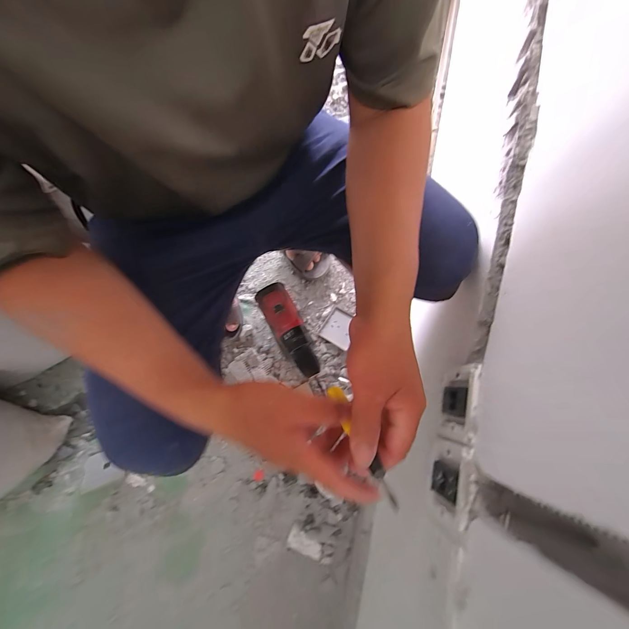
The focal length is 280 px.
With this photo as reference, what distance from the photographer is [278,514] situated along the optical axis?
58.3 centimetres

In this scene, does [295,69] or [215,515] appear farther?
[215,515]

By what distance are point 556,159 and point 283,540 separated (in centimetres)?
74.0

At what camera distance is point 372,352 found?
0.724 feet

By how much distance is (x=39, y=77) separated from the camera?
5.56 inches

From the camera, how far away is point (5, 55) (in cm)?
12.9

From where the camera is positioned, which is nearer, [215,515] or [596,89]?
[596,89]

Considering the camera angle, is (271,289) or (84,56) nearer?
(84,56)

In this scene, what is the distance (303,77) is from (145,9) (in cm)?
11.9

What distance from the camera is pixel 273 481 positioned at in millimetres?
597

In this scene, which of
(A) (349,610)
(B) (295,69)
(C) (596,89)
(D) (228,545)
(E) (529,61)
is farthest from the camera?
(D) (228,545)

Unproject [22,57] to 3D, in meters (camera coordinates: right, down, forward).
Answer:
(-0.137, -0.121, 0.133)

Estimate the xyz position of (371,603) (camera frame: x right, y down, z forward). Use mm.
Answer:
(94, 477, 468)

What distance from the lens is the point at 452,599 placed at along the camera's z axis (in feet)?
0.831

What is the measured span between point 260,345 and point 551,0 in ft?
2.334

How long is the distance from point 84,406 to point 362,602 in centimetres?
68.3

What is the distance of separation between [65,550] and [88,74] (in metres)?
0.826

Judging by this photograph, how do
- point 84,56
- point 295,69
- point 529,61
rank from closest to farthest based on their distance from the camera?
1. point 84,56
2. point 295,69
3. point 529,61

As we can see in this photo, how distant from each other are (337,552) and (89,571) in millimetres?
503

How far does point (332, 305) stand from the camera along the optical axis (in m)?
0.715

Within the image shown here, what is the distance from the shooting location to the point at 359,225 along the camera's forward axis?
282 millimetres

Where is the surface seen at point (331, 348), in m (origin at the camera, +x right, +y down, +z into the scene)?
(0.041, 0.082, 0.693)

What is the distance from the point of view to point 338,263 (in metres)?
0.749
